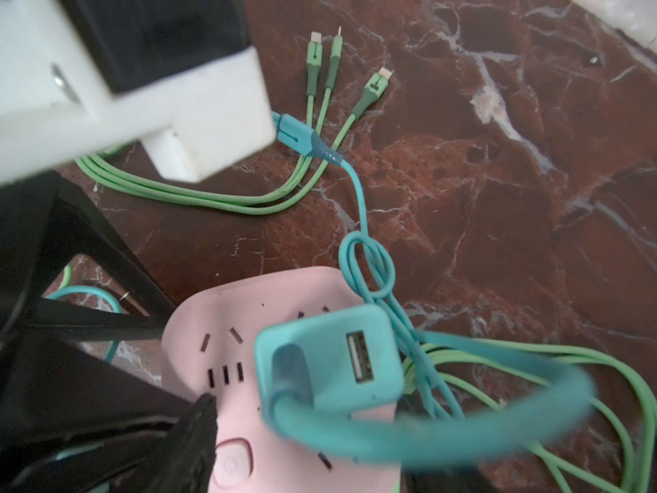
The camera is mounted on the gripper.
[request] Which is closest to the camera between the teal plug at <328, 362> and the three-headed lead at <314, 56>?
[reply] Going with the teal plug.
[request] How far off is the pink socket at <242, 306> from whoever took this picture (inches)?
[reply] Depth: 4.8 inches.
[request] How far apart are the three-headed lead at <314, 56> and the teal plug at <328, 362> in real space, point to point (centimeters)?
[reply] My estimate is 17.1 centimeters.
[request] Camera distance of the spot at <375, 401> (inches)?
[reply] Around 3.0 inches.
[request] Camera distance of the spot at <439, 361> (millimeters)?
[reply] The depth is 151 millimeters.
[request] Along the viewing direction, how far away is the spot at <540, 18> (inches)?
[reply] 8.0 inches or so.
